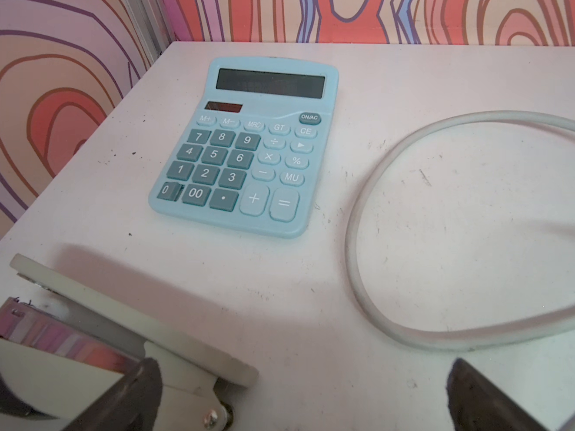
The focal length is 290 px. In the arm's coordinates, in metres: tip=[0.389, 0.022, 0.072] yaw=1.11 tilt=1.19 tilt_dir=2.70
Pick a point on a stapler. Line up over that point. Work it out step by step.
Stapler: at (84, 359)
Spot straight below the gripper: (304, 410)
Gap right in the image ≈ -0.101 m
Gap up in the image ≈ 0.015 m
Image right, in the arm's axes = (cos(yaw), sin(yaw)) = (cos(1.11), sin(1.11)) = (0.445, 0.896)
Image up, in the arm's axes = (-sin(yaw), cos(yaw)) = (-0.896, 0.445)
Move = gap right × image right + gap up × image up = -0.101 × (0.445, 0.896) + 0.015 × (-0.896, 0.445) = (-0.058, -0.084) m
Goal = tip + move = (0.389, 0.022) + (-0.058, -0.084) = (0.331, -0.062) m
Length of the move = √((-0.058)² + (-0.084)²) = 0.102 m
Already lined up (within 0.02 m)? 0.102 ≥ 0.02, so no
